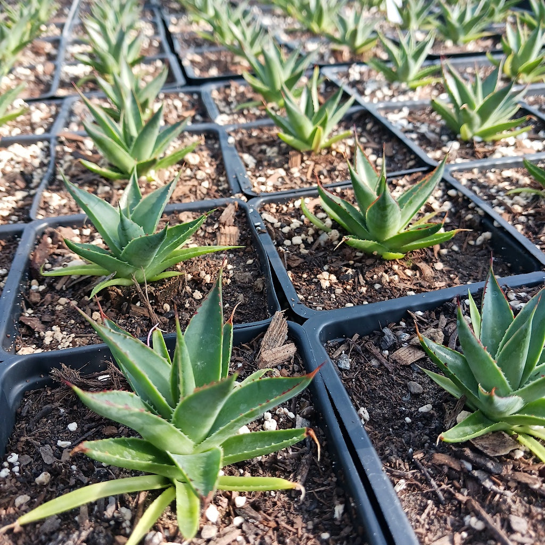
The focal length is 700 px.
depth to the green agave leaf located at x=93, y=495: 193 millimeters
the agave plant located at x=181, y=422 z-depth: 195 millimeters
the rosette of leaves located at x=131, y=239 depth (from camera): 248 millimeters
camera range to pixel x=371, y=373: 244 millimeters
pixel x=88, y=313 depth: 269 millimeters
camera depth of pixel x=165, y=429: 189 millimeters
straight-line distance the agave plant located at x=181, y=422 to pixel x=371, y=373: 78 millimeters
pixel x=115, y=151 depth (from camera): 315 millimeters
